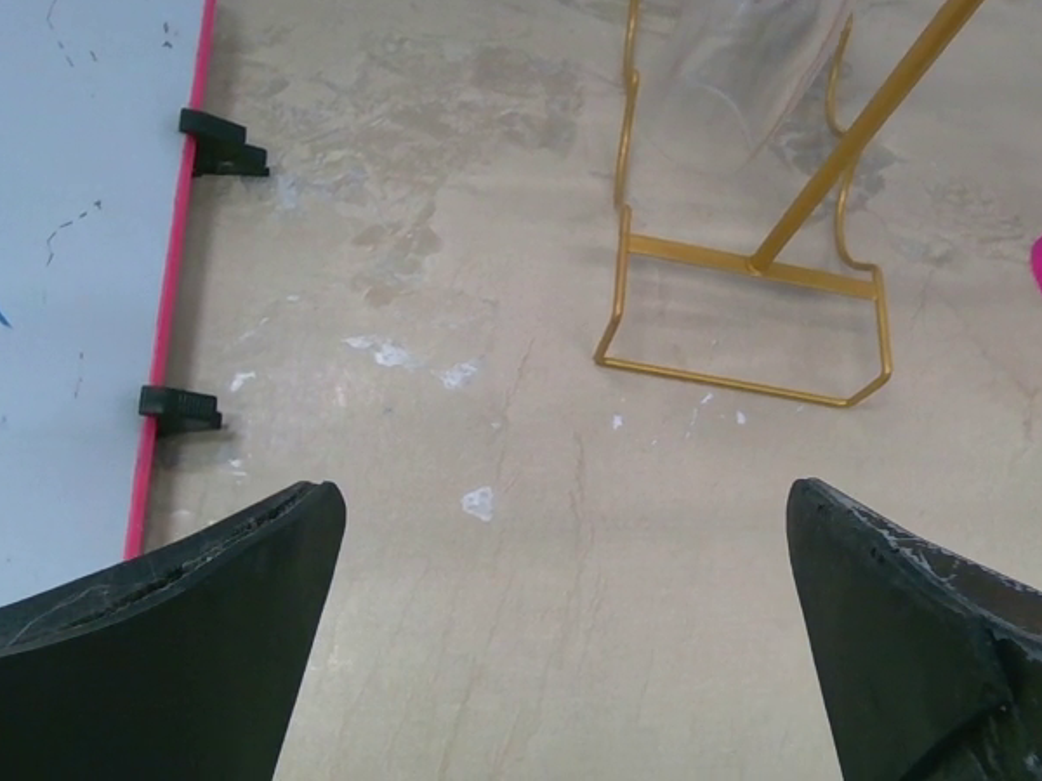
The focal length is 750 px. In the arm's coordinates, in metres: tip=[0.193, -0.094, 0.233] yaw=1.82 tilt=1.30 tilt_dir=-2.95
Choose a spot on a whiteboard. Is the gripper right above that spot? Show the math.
Whiteboard: at (28, 73)
Going straight down, the gripper lands at: (481, 636)
Error right in the image ≈ -0.214 m
Error up in the image ≈ 0.211 m
Image right, in the arm's axes = (cos(yaw), sin(yaw)) = (cos(1.82), sin(1.82)) = (-0.247, 0.969)
Image up, in the arm's axes = (-sin(yaw), cos(yaw)) = (-0.969, -0.247)
Move = error right × image right + error up × image up = -0.214 × (-0.247, 0.969) + 0.211 × (-0.969, -0.247) = (-0.152, -0.259) m
New position = tip + move = (0.193, -0.094) + (-0.152, -0.259) = (0.041, -0.353) m
Distance to move = √((-0.152)² + (-0.259)²) = 0.300 m
Lined up (within 0.02 m)? 0.300 ≥ 0.02, so no
